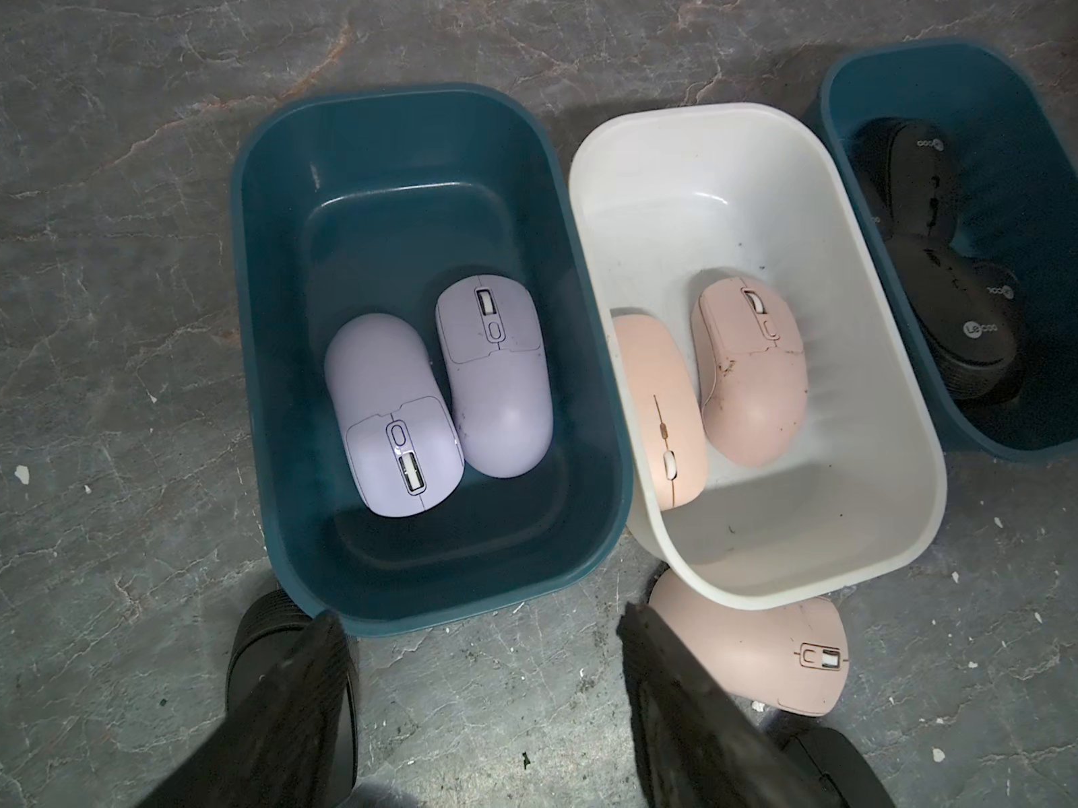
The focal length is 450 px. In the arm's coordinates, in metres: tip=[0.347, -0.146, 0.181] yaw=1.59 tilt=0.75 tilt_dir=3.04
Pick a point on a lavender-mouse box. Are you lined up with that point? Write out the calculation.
Lavender-mouse box: at (275, 279)
Going straight down, the gripper lands at: (455, 569)
Gap right in the image ~ -0.099 m
Gap up in the image ~ 0.142 m
Image right, in the arm's axes = (cos(yaw), sin(yaw)) = (cos(1.59), sin(1.59)) = (-0.019, 1.000)
Image up, in the arm's axes = (-sin(yaw), cos(yaw)) = (-1.000, -0.019)
Move = gap right * image right + gap up * image up = -0.099 * (-0.019, 1.000) + 0.142 * (-1.000, -0.019) = (-0.140, -0.102) m
Target = tip + move = (0.347, -0.146) + (-0.140, -0.102) = (0.207, -0.248) m
Distance to move = sqrt((-0.140)**2 + (-0.102)**2) = 0.173 m
Lined up (within 0.02 m)? 0.173 >= 0.02, so no
